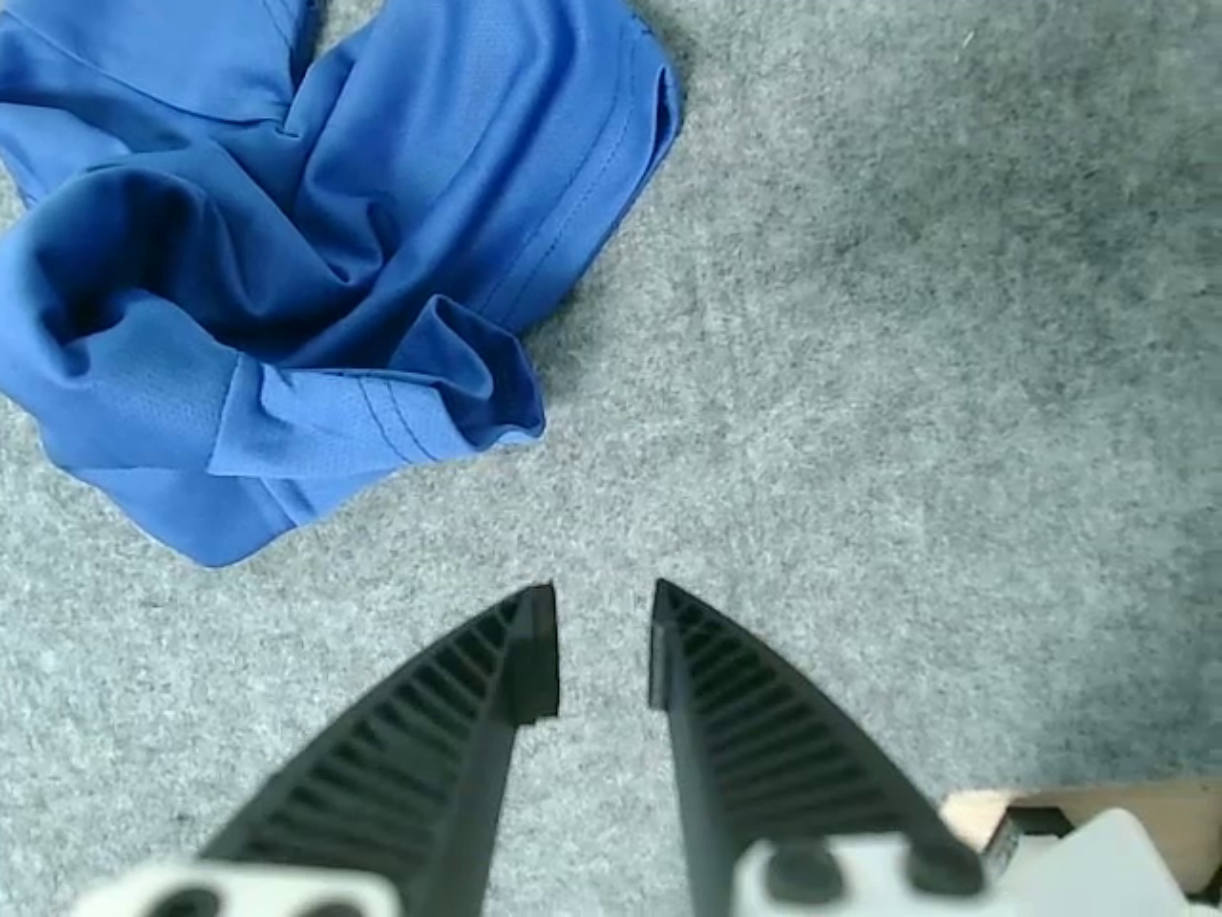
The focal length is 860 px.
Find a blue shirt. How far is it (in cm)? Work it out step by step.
Location: (325, 247)
Opposite edges: (340, 42), (340, 503)
Apparent span = 503 − 42 = 461 px
Real span ≈ 13.9 cm
Depth = focal length × real span ÷ apparent span = 860 × 13.9 ÷ 461 = 25.9 cm
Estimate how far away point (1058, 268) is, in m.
0.22
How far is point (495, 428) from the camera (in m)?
0.21
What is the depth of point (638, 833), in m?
0.27
